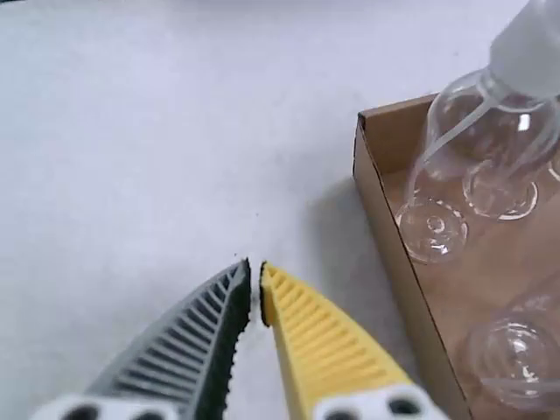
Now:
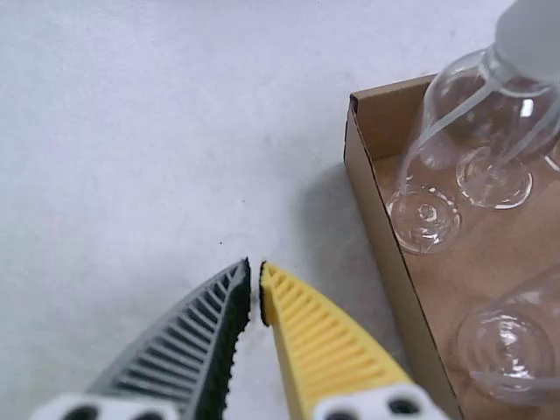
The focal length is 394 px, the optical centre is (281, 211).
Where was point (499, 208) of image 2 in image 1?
[505, 219]
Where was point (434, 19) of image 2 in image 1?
[437, 39]
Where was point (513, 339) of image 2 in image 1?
[522, 346]
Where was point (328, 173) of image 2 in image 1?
[338, 187]
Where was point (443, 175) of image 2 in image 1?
[449, 187]
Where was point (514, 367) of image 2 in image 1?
[525, 373]
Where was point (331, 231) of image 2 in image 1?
[342, 243]
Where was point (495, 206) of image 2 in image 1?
[502, 217]
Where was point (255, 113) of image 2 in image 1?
[266, 131]
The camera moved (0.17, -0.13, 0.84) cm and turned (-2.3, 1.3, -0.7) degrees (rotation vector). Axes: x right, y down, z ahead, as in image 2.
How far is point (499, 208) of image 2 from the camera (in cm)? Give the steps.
Same point in image 1: (505, 219)
Lens distortion: small
With the camera's turn undone = (505, 219) rotated by (2.3, -1.3, 0.7) degrees = (493, 206)
Parallax in x = 493 - 499 = -6 px, too small to triangulate
Estimated depth ≈ 19.4 cm
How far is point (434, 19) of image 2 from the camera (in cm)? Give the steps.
Same point in image 1: (437, 39)
Lens distortion: small
With the camera's turn undone = (437, 39) rotated by (2.3, -1.3, 0.7) degrees = (432, 23)
Parallax in y = 23 - 19 = 4 px, too small to triangulate
Estimated depth ≈ 25.6 cm
